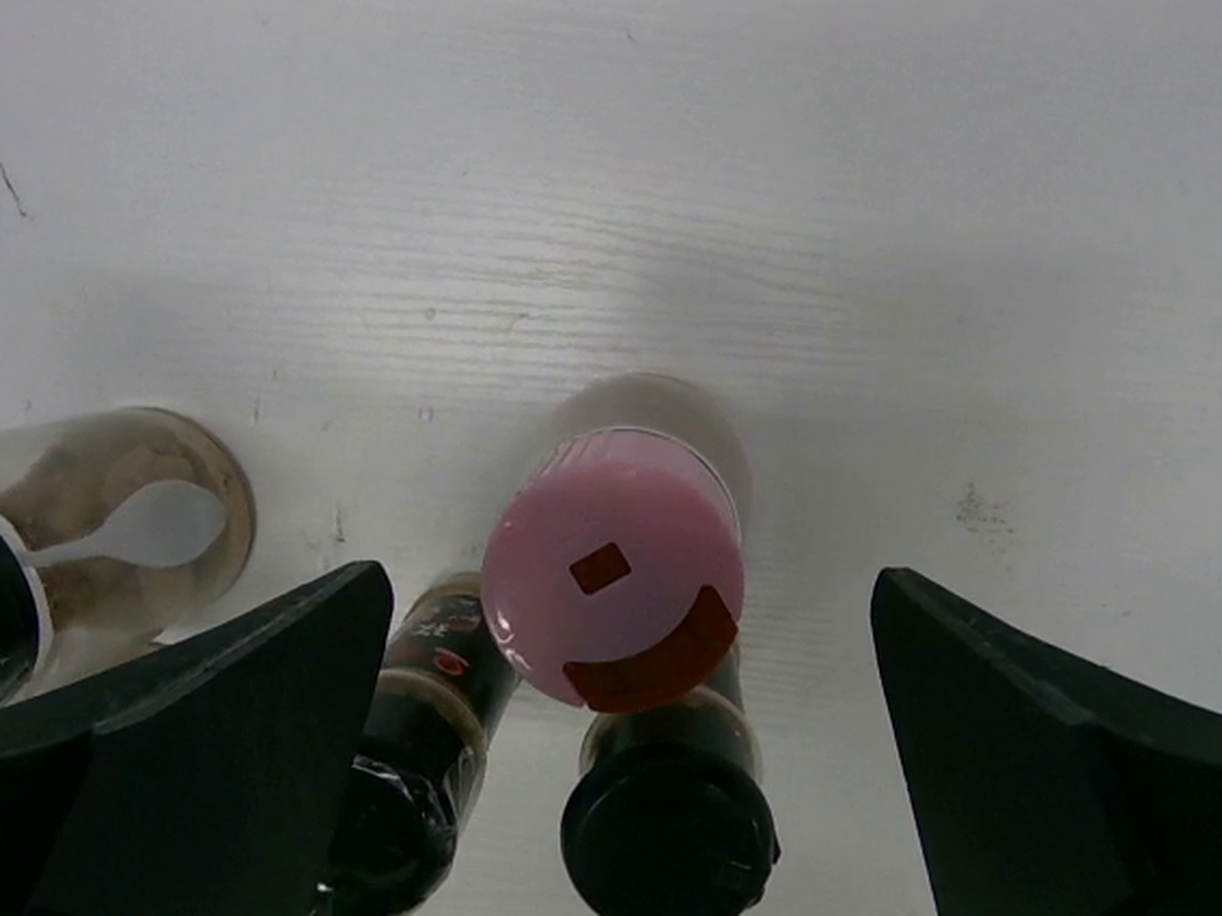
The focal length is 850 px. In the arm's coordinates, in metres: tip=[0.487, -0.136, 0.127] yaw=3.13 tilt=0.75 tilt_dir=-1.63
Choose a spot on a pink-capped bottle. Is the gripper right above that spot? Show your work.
Pink-capped bottle: pixel (613, 595)
Where the gripper would land: (630, 581)
Error right in the picture ≈ -0.003 m
Error up in the picture ≈ -0.002 m
Picture right, in the arm's axes = (cos(yaw), sin(yaw)) = (cos(3.13), sin(3.13)) = (-1.000, 0.012)
Picture up, in the arm's axes = (-sin(yaw), cos(yaw)) = (-0.012, -1.000)
Move = error right × picture right + error up × picture up = -0.003 × (-1.000, 0.012) + (-0.002) × (-0.012, -1.000) = (0.003, 0.002) m
Goal = tip + move = (0.487, -0.136) + (0.003, 0.002) = (0.490, -0.134) m
Length of the move = √(0.003² + 0.002²) = 0.004 m
Lined up (within 0.02 m)? 0.004 < 0.02, so yes
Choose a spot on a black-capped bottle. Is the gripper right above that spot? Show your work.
Black-capped bottle: pixel (669, 835)
Where the gripper would land: (630, 581)
Error right in the picture ≈ 0.007 m
Error up in the picture ≈ -0.049 m
Picture right, in the arm's axes = (cos(yaw), sin(yaw)) = (cos(3.13), sin(3.13)) = (-1.000, 0.012)
Picture up, in the arm's axes = (-sin(yaw), cos(yaw)) = (-0.012, -1.000)
Move = error right × picture right + error up × picture up = 0.007 × (-1.000, 0.012) + (-0.049) × (-0.012, -1.000) = (-0.006, 0.049) m
Goal = tip + move = (0.487, -0.136) + (-0.006, 0.049) = (0.481, -0.087) m
Length of the move = √((-0.006)² + 0.049²) = 0.049 m
Lined up (within 0.02 m)? 0.049 ≥ 0.02, so no
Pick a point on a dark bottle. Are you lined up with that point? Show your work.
Dark bottle: pixel (412, 764)
Where the gripper would land: (630, 581)
Error right in the picture ≈ -0.042 m
Error up in the picture ≈ -0.036 m
Picture right, in the arm's axes = (cos(yaw), sin(yaw)) = (cos(3.13), sin(3.13)) = (-1.000, 0.012)
Picture up, in the arm's axes = (-sin(yaw), cos(yaw)) = (-0.012, -1.000)
Move = error right × picture right + error up × picture up = -0.042 × (-1.000, 0.012) + (-0.036) × (-0.012, -1.000) = (0.042, 0.035) m
Goal = tip + move = (0.487, -0.136) + (0.042, 0.035) = (0.529, -0.101) m
Length of the move = √(0.042² + 0.035²) = 0.055 m
Lined up (within 0.02 m)? 0.055 ≥ 0.02, so no
